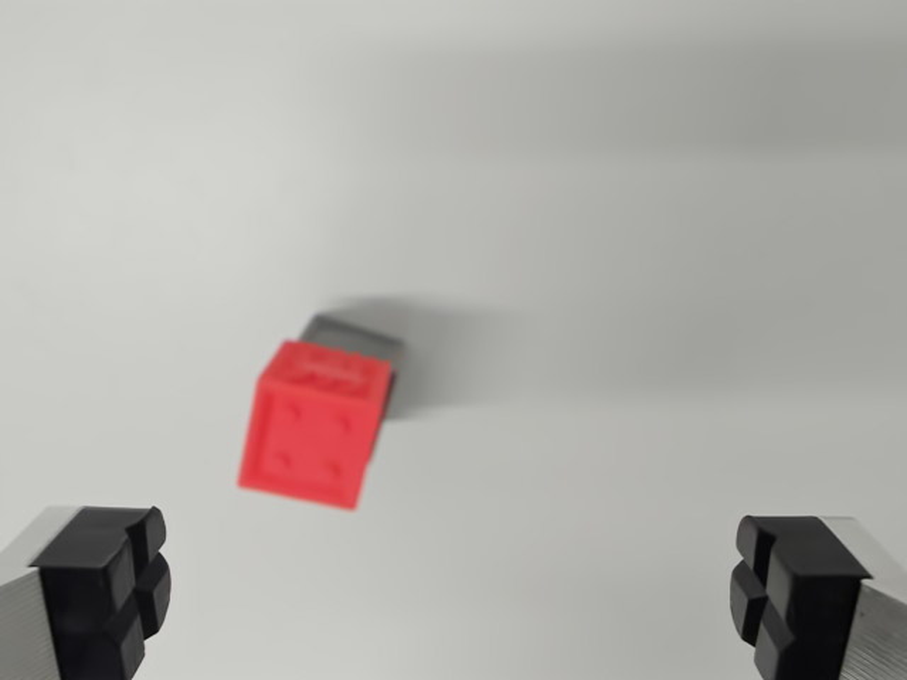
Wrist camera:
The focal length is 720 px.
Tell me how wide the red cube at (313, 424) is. 0.055 meters
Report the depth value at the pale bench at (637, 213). 0.393 meters
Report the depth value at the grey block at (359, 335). 0.406 meters
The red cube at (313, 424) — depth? 0.316 meters
